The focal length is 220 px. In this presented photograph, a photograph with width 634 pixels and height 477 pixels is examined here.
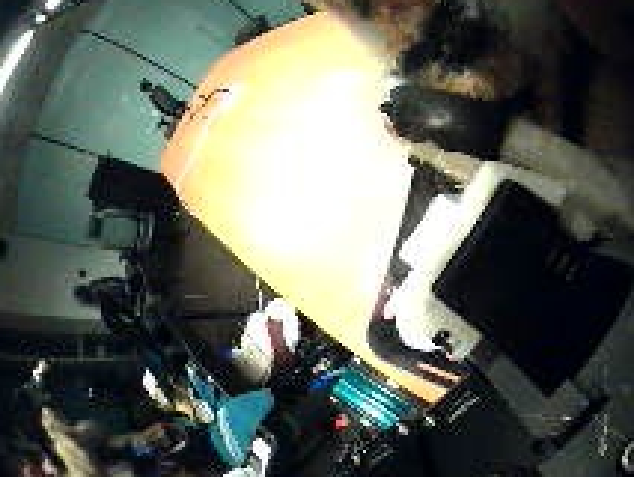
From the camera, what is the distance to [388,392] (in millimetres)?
452

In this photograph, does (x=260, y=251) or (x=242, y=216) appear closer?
(x=260, y=251)

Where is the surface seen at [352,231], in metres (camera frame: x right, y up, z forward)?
(0.088, 0.020, 0.551)

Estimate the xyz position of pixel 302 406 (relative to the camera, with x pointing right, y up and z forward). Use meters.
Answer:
(-0.061, -0.519, 0.583)

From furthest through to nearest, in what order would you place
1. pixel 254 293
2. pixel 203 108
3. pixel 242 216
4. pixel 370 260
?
pixel 254 293 > pixel 203 108 > pixel 242 216 > pixel 370 260

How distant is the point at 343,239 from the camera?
56.0cm

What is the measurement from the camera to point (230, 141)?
1031 mm

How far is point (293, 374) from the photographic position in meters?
1.08

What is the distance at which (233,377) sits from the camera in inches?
26.59

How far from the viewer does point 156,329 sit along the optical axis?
0.81 meters

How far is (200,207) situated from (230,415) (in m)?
0.91

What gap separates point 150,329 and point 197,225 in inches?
85.02

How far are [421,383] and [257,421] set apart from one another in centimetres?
42.5

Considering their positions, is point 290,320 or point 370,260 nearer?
point 370,260

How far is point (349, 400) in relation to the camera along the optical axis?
48.6 centimetres

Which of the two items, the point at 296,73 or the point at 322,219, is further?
the point at 296,73

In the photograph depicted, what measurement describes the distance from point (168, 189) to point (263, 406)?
334.9 cm

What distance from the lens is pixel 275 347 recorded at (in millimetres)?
1118

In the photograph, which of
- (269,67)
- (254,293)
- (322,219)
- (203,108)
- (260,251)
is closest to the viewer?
(322,219)

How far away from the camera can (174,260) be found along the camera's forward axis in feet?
9.81

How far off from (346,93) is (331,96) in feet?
0.19

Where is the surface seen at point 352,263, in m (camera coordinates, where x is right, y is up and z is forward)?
(0.085, -0.060, 0.531)

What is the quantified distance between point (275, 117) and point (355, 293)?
0.76m
